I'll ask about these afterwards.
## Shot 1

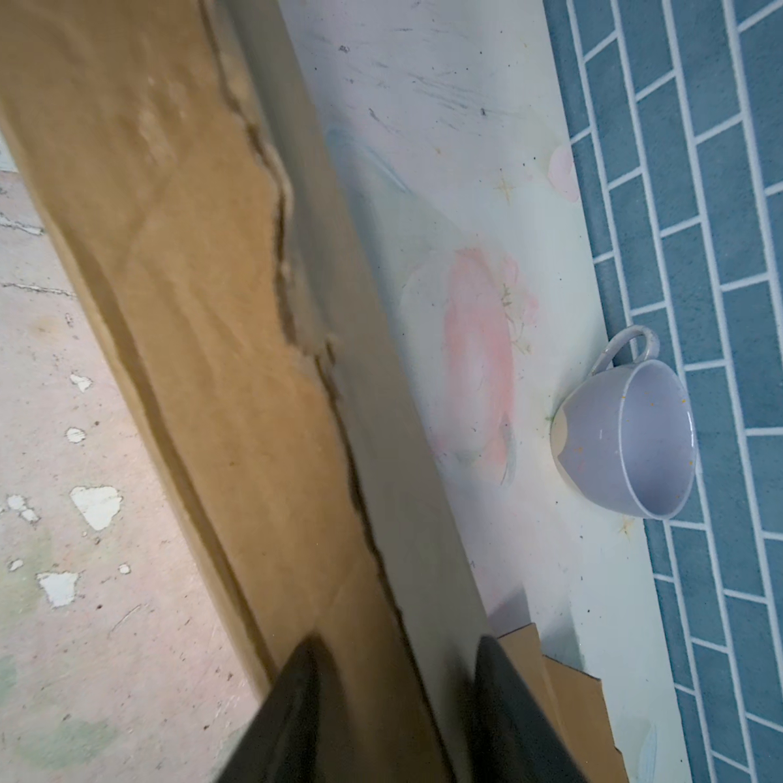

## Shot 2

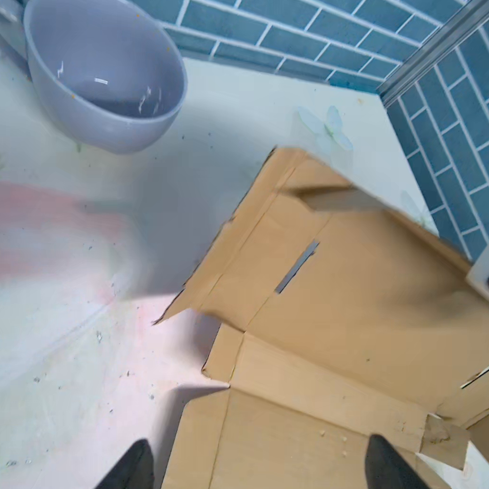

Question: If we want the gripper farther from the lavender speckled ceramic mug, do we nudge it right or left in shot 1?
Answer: left

